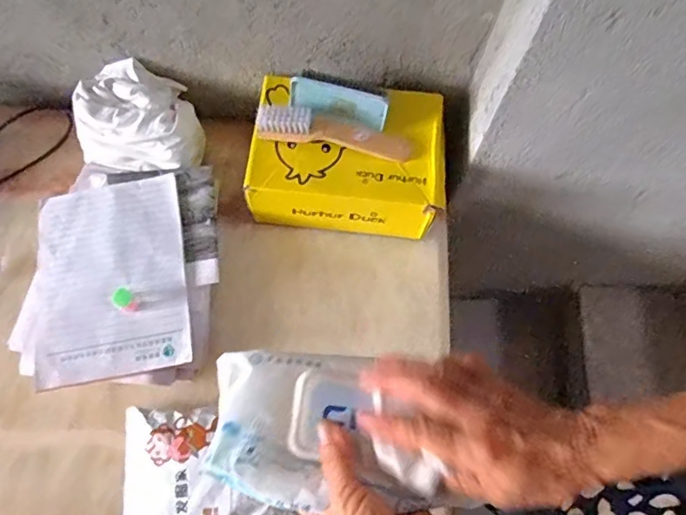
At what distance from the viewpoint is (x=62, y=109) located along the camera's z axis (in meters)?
0.846

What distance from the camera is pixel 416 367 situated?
373mm

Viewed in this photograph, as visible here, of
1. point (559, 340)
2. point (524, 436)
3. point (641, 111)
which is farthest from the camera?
point (559, 340)

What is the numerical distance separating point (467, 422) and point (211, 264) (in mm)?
444

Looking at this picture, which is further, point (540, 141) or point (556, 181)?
point (556, 181)

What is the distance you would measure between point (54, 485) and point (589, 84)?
76.3cm

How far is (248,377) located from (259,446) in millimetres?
51

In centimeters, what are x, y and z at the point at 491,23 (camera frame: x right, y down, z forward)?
(18.0, -28.3, 65.6)

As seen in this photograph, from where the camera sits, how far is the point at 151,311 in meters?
0.675

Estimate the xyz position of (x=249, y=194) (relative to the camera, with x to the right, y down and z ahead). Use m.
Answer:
(-0.120, -0.081, 0.699)

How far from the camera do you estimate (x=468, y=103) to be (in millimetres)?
758

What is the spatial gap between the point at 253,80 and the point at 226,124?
0.093m

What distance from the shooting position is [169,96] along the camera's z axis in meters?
0.769

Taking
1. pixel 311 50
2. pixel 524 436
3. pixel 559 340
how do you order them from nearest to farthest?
pixel 524 436 → pixel 311 50 → pixel 559 340

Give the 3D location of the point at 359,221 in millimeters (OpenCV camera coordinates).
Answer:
(23, -49, 742)

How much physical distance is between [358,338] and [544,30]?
42.5 cm

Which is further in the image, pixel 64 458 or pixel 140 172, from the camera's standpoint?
pixel 140 172

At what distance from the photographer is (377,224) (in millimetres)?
747

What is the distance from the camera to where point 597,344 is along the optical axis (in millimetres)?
1149

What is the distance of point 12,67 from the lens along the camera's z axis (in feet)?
2.579

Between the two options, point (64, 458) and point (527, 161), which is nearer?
point (64, 458)

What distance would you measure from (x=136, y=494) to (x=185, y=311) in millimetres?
217

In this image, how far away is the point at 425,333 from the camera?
0.726m
